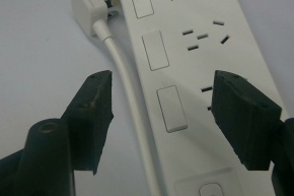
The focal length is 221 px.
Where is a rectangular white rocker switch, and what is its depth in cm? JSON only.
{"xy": [169, 108], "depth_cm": 14.6}
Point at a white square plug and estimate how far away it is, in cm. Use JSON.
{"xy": [87, 6], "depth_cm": 16.8}
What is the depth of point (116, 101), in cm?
18.0
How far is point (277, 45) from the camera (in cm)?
17.2
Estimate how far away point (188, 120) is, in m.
0.143
